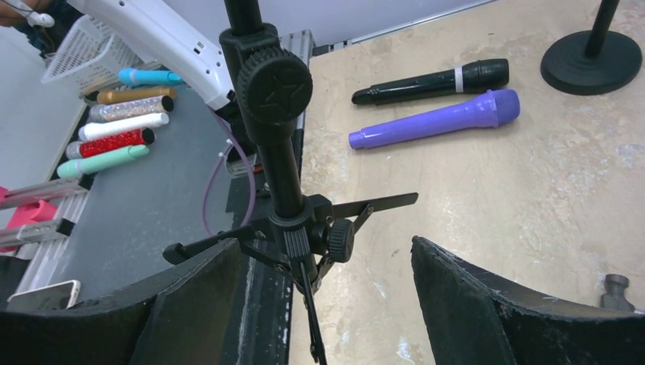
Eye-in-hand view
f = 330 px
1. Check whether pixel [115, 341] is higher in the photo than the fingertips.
No.
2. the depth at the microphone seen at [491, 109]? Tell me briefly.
Around 424 millimetres.
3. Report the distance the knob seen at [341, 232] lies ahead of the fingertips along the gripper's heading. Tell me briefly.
9 millimetres or so.
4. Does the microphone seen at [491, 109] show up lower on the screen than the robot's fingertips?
No.
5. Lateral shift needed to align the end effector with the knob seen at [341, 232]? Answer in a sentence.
My estimate is 8 millimetres to the right.
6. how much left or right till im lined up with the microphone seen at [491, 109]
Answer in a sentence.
I'd say 213 millimetres to the right.
